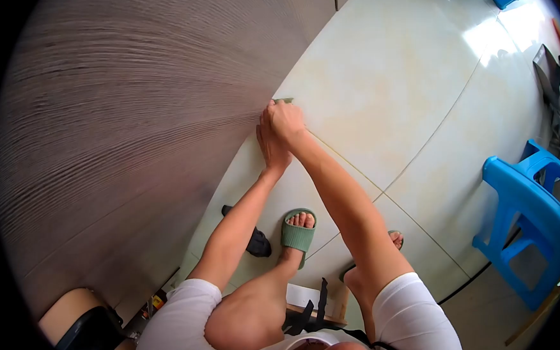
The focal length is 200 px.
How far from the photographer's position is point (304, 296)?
585 millimetres

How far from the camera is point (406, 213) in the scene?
49.1 cm

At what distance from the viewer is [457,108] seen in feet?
1.13

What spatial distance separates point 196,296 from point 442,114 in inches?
25.43

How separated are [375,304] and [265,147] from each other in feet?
1.33

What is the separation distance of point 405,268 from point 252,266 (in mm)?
587

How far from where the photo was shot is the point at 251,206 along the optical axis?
1.263 feet

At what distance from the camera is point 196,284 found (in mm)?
226

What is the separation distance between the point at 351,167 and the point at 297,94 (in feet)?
0.78

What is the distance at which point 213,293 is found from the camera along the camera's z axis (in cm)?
23.2

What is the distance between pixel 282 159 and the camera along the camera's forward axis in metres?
0.46

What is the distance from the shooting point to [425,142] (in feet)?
1.34

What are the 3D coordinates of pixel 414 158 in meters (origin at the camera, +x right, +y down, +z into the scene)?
(0.357, -0.040, 0.434)

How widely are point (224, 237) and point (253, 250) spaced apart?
34.7 cm

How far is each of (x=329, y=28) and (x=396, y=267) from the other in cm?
52.2

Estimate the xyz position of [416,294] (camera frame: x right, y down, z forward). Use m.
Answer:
(0.157, 0.146, 0.158)

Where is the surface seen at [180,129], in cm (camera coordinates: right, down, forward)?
(-10.4, -4.6, 18.2)

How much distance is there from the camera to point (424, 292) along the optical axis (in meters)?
0.16
